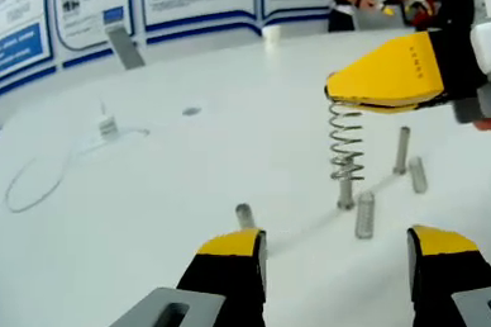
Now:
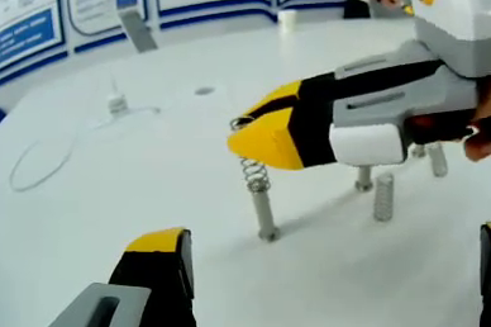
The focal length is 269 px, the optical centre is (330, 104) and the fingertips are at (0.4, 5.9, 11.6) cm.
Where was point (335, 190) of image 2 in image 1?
[318, 211]
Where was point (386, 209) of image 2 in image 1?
[367, 227]
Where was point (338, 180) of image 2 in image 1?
[321, 200]
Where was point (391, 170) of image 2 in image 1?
[372, 189]
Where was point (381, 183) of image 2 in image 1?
[362, 202]
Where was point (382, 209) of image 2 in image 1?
[364, 227]
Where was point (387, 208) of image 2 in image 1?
[369, 226]
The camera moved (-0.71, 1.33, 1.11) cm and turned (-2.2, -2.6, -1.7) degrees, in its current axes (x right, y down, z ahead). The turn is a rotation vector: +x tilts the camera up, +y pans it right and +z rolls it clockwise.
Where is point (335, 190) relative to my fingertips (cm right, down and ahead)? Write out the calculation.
Match in image 1: (318, 211)
Lens distortion: small
Corrected for the turn = (318, 211) rotated by (2.2, 2.6, 1.7) degrees = (327, 199)
Parallax in y = 199 - 190 = 9 px, too small to triangulate
Depth by eye ≈ 24.3 cm
Right of the camera ≈ 0.5 cm
Down from the camera ≈ 8.1 cm
From the fingertips = (right, down, depth) - fingertips = (0.5, 8.1, 24.3) - (0.4, 5.9, 11.6) = (0.1, 2.2, 12.7) cm
Is that point where the fingertips would close? no
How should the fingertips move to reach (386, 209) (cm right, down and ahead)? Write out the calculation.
Match in image 1: (367, 227)
Lens distortion: significant, but it mostly cancels in the depth
Corrected for the turn = (367, 227) rotated by (2.2, 2.6, 1.7) degrees = (375, 217)
Parallax in x = 375 - 386 = -11 px
Pixels from centre = 375 - 330 = 45 px
Depth = (focal length × move right - pixels from centre × move ahead) / parallax = (269 × (-0.71) - 45 × 1.11) / (-11) = (-190.99 - 49.95) / (-11) = -240.94 / (-11) = 21.9 cm
Right of the camera ≈ 4.8 cm
Down from the camera ≈ 9.2 cm
From the fingertips = (right, down, depth) - fingertips = (4.8, 9.2, 21.9) - (0.4, 5.9, 11.6) = (4.4, 3.3, 10.3) cm
Is that point where the fingertips would close? no
